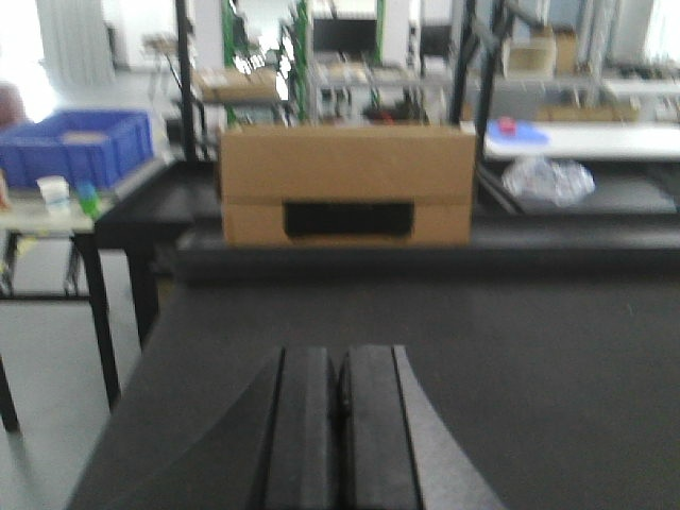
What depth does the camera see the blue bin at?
about 1.416 m

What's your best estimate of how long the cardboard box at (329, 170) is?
about 0.442 m

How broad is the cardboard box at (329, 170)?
about 0.214 m

